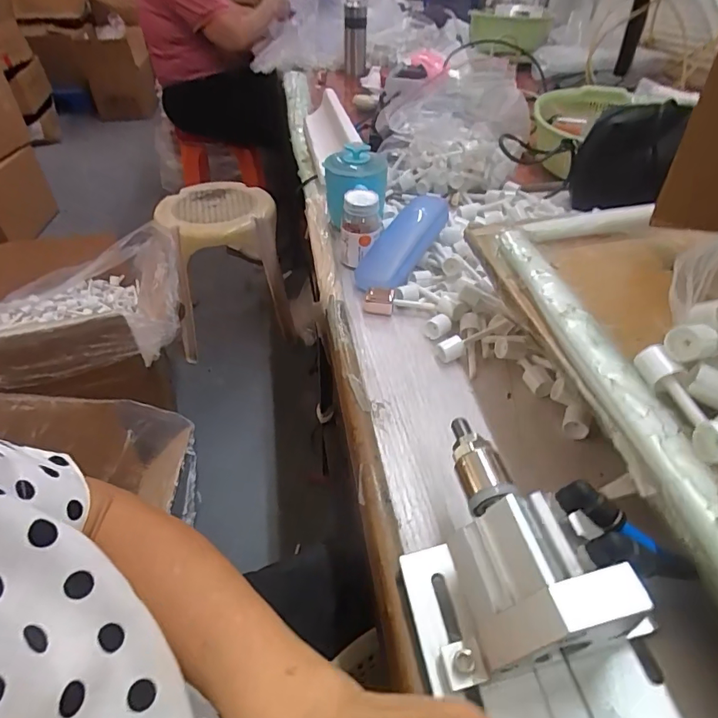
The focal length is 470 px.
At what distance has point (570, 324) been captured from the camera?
313 millimetres

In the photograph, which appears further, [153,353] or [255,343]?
[255,343]

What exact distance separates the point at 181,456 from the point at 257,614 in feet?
1.693

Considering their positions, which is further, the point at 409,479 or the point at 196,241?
the point at 196,241

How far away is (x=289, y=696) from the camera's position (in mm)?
198

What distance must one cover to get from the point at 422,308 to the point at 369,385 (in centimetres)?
12.1

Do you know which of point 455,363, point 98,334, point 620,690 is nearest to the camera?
point 620,690

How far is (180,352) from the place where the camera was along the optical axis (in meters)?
1.418

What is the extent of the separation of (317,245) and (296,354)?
2.887 ft

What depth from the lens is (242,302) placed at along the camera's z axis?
1809mm

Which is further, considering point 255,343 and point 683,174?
point 255,343

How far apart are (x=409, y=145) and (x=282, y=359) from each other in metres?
0.875

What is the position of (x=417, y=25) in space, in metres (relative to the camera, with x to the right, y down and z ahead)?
(0.176, -1.007, 1.421)

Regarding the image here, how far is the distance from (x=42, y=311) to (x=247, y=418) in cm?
52.6

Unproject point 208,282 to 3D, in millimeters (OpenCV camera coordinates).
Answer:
(-583, -295, 1827)

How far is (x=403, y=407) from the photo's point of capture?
41.2cm

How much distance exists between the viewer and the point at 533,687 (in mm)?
241

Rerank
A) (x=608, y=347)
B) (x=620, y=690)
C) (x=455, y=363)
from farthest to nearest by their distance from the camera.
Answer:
(x=455, y=363) > (x=608, y=347) > (x=620, y=690)

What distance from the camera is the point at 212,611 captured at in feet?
0.765

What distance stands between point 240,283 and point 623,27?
1.410 meters

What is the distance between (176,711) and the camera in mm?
195

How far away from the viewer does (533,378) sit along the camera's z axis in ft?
1.391

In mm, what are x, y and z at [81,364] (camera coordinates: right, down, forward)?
(-527, 11, 894)
